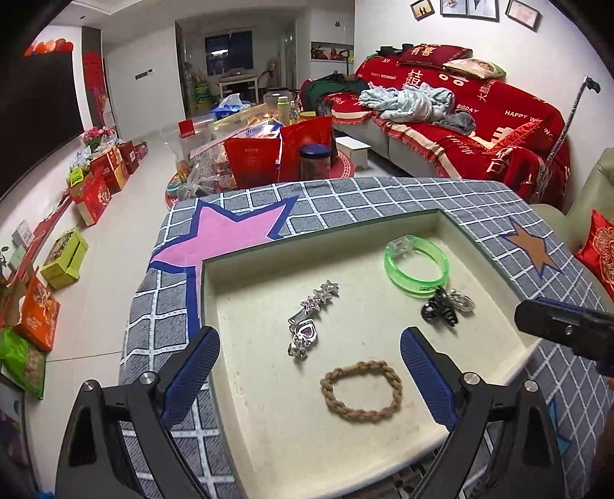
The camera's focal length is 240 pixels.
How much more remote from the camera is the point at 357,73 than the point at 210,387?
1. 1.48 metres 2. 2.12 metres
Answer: 2
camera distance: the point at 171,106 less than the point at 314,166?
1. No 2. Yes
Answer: 1
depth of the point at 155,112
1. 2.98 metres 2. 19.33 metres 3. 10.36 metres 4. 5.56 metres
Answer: 1
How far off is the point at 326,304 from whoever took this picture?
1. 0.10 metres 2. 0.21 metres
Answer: 2
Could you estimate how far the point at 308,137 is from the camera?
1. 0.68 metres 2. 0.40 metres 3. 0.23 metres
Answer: 1
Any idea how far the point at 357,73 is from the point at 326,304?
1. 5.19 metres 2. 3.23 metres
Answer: 2
